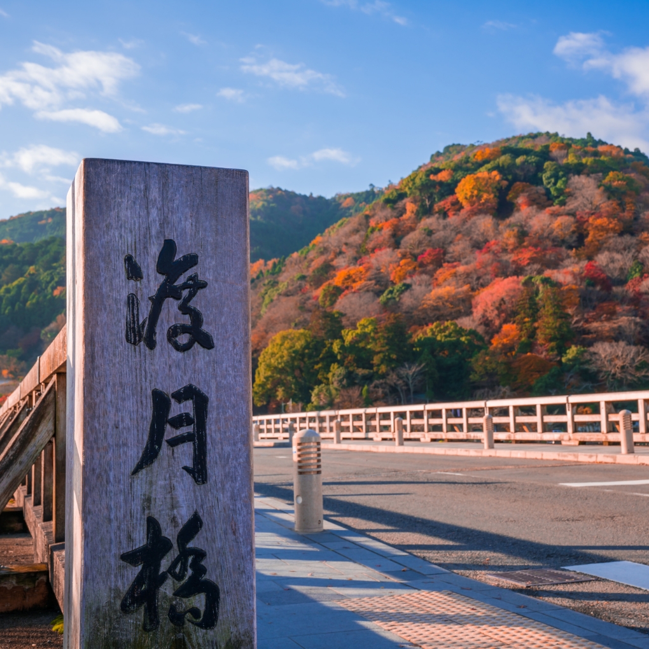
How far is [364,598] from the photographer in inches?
161

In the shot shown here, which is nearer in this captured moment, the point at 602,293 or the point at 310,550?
the point at 310,550

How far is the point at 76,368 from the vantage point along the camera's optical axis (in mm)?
2293

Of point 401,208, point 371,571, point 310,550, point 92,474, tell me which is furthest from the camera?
point 401,208

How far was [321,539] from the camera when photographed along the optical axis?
20.1 feet

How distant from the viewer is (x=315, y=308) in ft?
169

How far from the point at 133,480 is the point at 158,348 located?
43cm

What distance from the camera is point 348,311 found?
4775 centimetres

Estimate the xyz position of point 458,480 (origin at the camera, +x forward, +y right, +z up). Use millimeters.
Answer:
(10859, 2176, -2538)

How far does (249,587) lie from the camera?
88.4 inches

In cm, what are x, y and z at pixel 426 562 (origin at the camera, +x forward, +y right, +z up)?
(517, 79, -184)

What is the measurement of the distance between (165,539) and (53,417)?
184 cm

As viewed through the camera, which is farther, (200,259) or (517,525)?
(517,525)

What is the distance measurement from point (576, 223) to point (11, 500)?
50102 mm

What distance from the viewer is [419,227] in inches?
2351

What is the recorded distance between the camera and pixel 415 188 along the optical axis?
2625 inches

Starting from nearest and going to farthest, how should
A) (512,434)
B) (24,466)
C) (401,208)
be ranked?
1. (24,466)
2. (512,434)
3. (401,208)

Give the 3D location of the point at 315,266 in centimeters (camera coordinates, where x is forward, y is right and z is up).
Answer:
(6269, -81, 540)

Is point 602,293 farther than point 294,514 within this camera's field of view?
Yes

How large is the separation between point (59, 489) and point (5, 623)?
75 centimetres

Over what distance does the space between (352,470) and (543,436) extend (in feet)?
23.4

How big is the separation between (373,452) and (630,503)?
13098 mm

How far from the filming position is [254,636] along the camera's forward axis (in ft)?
7.39
